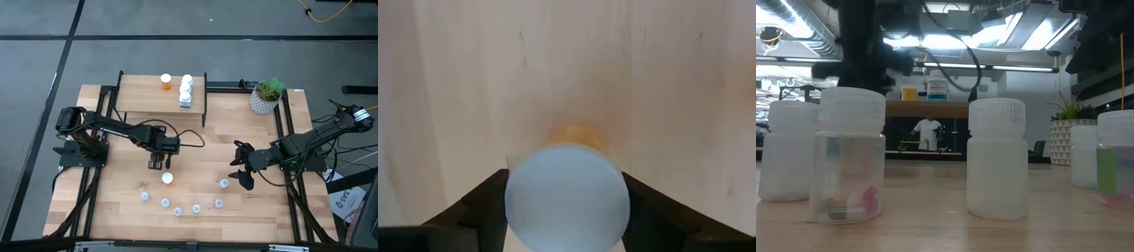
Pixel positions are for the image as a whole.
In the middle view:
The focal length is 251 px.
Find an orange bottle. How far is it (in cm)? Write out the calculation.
Position in the image: (569, 196)
Endpoints: (511, 229), (618, 170)
Span in the image = sqrt((618 - 511)**2 + (229 - 170)**2) = 122 px
Actual span ~ 4.3 cm
Depth = focal length * actual span / span in the image = 251 * 4.3 / 122 = 8.8 cm
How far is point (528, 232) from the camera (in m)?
0.088
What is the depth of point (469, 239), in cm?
6.0
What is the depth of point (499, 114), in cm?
17.5
